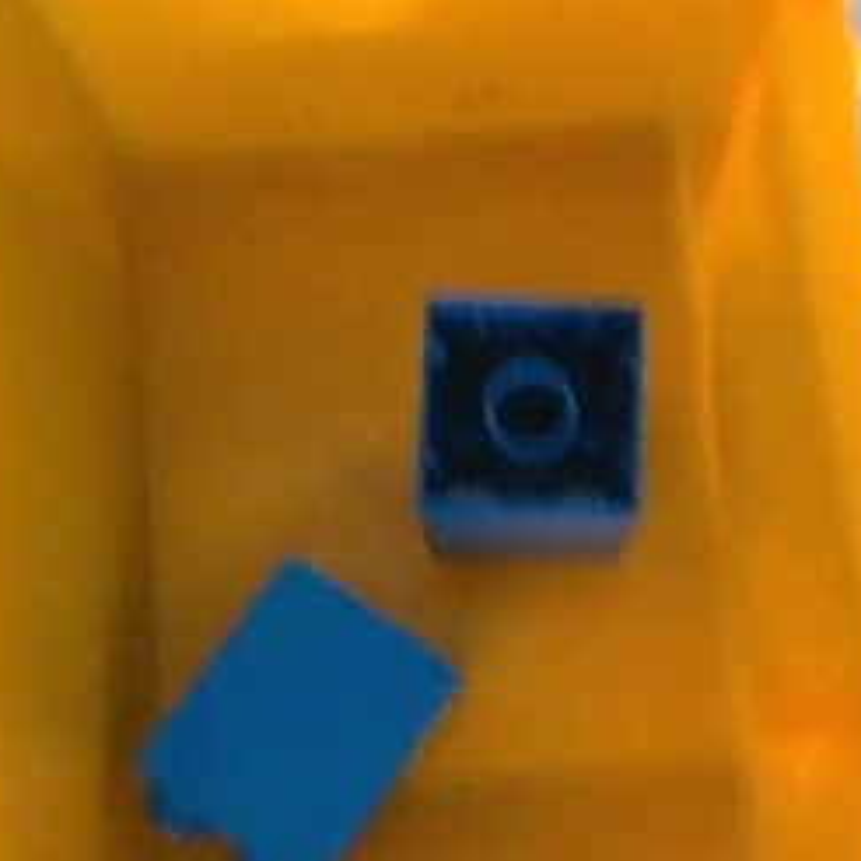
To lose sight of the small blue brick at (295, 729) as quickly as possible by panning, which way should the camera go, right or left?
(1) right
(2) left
(1)
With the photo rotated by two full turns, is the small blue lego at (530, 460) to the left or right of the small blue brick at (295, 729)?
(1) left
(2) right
(2)
